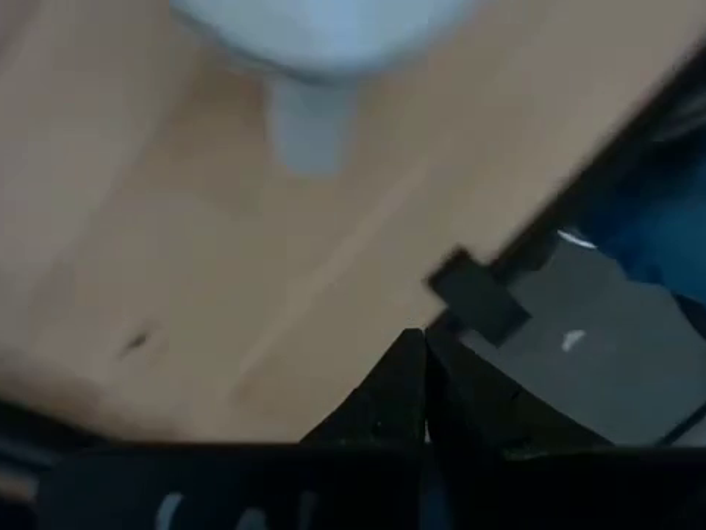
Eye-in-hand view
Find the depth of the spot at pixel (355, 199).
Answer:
Looking through the camera, the spot at pixel (355, 199) is about 202 millimetres away.
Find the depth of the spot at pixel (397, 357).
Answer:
Looking through the camera, the spot at pixel (397, 357) is about 88 millimetres away.
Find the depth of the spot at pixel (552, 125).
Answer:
Looking through the camera, the spot at pixel (552, 125) is about 203 millimetres away.
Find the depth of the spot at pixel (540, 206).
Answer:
Looking through the camera, the spot at pixel (540, 206) is about 220 millimetres away.
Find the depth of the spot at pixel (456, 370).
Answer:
Looking through the camera, the spot at pixel (456, 370) is about 81 millimetres away.
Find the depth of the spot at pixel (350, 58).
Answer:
Looking through the camera, the spot at pixel (350, 58) is about 82 millimetres away.
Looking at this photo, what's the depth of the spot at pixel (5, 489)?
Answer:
The image puts the spot at pixel (5, 489) at a depth of 225 millimetres.
